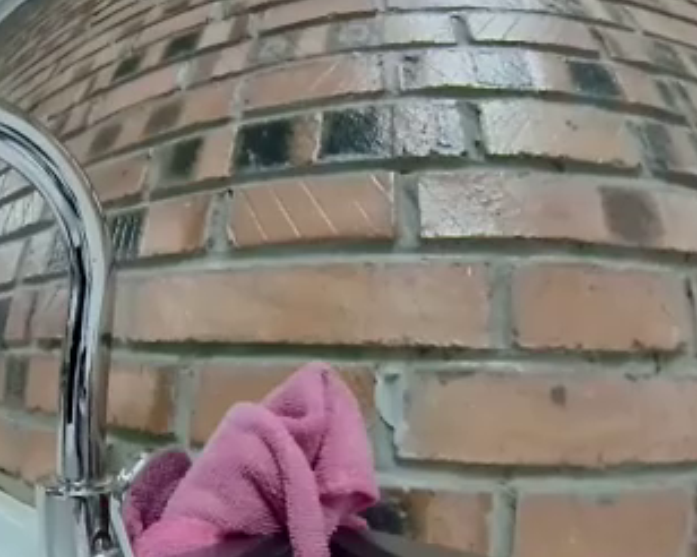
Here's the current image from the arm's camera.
1. Give me the range from the camera to the cloth at (274,474). Use centimeters.
8.7 centimeters
2. Give me the range from the camera to the point at (127,399). Use centimeters.
19.4 centimeters
3. Give me the range from the camera to the point at (496,229). Use centimeters.
19.7 centimeters
4. Give me the range from the camera to the point at (256,198). Use centimeters.
23.2 centimeters
